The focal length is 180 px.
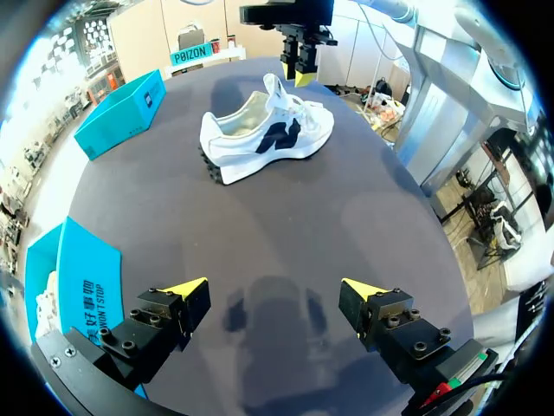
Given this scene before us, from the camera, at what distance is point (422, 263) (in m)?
0.242

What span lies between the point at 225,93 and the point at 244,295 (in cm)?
62.5

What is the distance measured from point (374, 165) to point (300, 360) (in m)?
0.386

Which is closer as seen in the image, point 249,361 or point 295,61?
point 249,361

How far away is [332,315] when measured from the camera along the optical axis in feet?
0.699

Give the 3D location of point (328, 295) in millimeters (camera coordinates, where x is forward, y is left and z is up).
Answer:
(228, -73, -115)

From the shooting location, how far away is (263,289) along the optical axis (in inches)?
9.15

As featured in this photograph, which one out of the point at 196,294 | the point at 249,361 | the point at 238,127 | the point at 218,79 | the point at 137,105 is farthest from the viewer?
the point at 218,79

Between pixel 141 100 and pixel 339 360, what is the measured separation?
0.782 m

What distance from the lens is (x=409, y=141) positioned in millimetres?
544

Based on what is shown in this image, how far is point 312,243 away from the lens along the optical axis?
26.6 cm

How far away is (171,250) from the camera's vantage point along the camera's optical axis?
25.7 centimetres

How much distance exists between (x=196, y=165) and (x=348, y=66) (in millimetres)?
2646

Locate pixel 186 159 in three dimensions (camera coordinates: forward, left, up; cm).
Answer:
(35.7, 19.6, 11.4)

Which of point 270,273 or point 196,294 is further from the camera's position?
point 270,273

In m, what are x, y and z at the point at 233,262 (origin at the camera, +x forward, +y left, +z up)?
(0.251, 0.061, -0.072)

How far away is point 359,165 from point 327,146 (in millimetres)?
82

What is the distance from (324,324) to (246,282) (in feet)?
0.403

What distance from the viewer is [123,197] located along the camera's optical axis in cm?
30.9

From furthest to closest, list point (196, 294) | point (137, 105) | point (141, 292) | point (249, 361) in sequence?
point (137, 105) > point (141, 292) > point (249, 361) > point (196, 294)

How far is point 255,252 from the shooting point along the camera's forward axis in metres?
0.259

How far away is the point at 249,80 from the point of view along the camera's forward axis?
1.943 ft
